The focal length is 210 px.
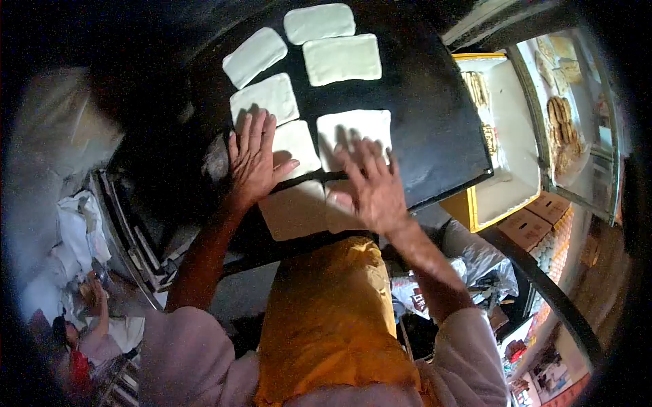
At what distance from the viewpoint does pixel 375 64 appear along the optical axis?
0.352 metres

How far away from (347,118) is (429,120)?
17.9 centimetres

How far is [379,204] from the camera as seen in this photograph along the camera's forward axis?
1.106 feet

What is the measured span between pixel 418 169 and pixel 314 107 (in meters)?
0.251

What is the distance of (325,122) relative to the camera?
0.391 meters

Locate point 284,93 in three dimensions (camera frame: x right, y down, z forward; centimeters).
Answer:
(-7.4, -23.4, 38.2)

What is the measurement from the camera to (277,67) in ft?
1.216

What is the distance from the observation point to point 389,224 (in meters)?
0.339

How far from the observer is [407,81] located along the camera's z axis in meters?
0.359

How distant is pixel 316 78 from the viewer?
1.194 feet

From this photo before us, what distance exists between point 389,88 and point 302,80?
0.179 m

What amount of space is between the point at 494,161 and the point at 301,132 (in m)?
0.918

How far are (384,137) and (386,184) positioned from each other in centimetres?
10.7

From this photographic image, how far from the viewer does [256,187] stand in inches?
14.57

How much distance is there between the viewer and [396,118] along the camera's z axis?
1.245 feet

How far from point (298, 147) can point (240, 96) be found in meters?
0.186

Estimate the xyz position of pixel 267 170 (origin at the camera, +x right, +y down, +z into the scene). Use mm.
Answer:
(-100, -67, 377)

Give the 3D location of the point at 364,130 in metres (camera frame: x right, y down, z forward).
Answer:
(0.085, -0.148, 0.383)
